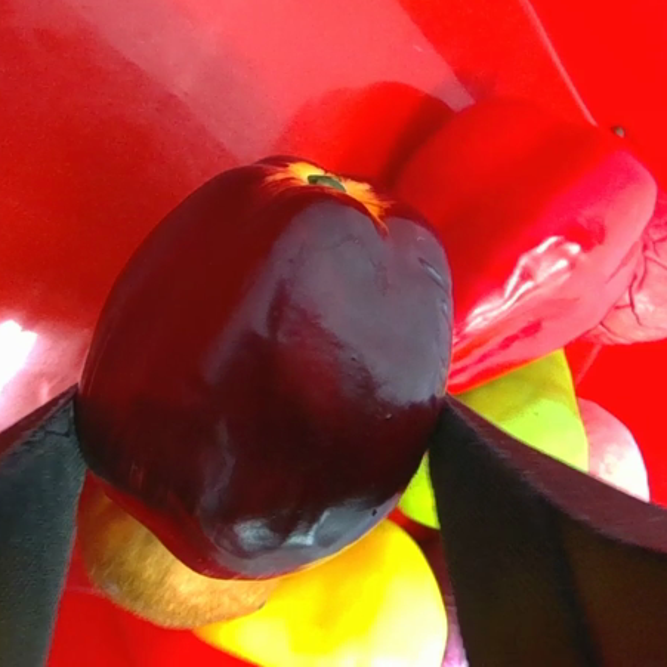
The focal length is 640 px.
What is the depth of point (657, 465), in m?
0.296
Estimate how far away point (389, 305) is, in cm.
11.5
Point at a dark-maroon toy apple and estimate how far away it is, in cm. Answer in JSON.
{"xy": [266, 366], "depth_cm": 10.7}
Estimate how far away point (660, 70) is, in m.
0.200
